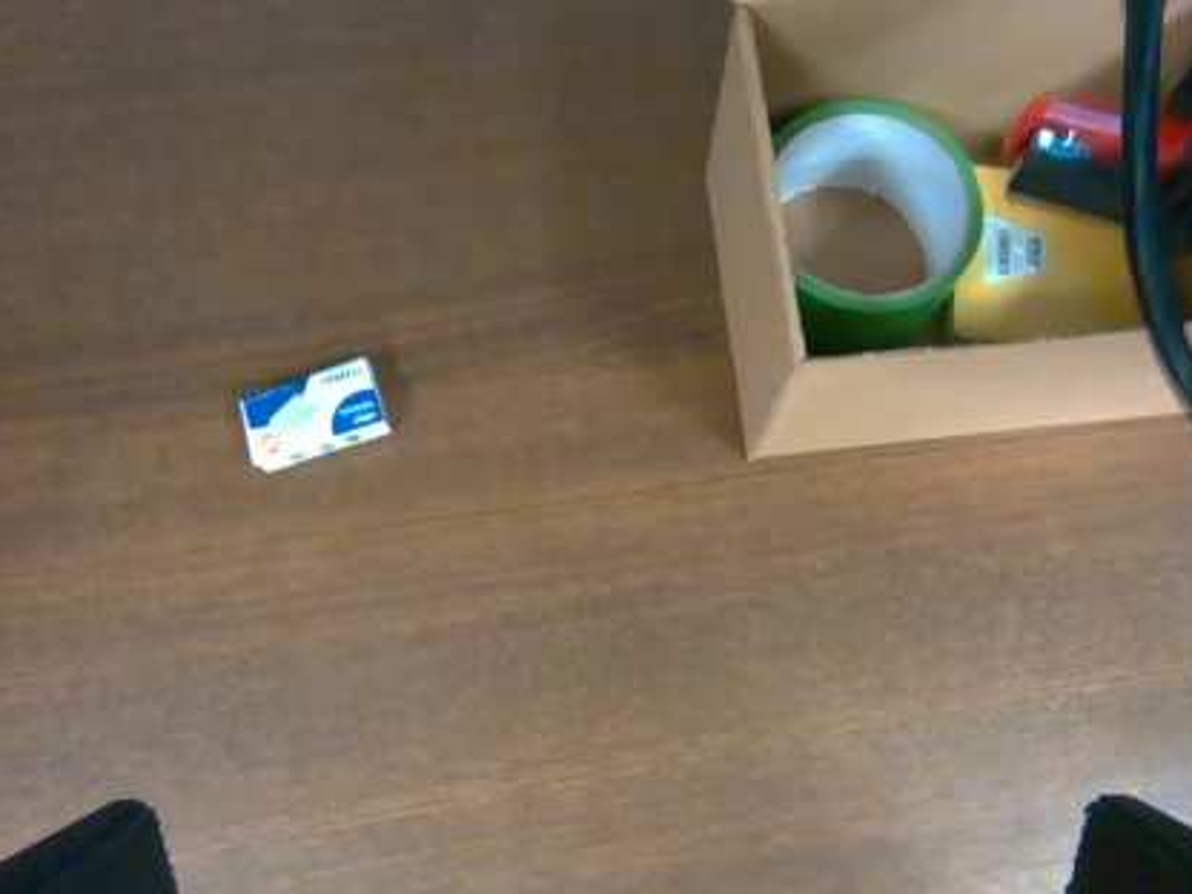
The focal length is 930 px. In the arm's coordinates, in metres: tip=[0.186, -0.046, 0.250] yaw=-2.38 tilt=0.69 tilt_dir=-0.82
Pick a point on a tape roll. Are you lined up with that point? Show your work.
Tape roll: pixel (858, 144)
Spot straight below the gripper: (624, 769)
Error right in the picture ≈ 0.090 m
Error up in the picture ≈ 0.244 m
Picture right, in the arm's axes = (cos(yaw), sin(yaw)) = (cos(-2.38), sin(-2.38)) = (-0.724, -0.690)
Picture up, in the arm's axes = (-sin(yaw), cos(yaw)) = (0.690, -0.724)
Move = error right · picture right + error up · picture up = 0.090 · (-0.724, -0.690) + 0.244 · (0.690, -0.724) = (0.103, -0.239) m
Target = tip + move = (0.186, -0.046) + (0.103, -0.239) = (0.289, -0.285) m
Distance to move = √(0.103² + (-0.239)²) = 0.260 m
Lined up (within 0.02 m)? 0.260 ≥ 0.02, so no
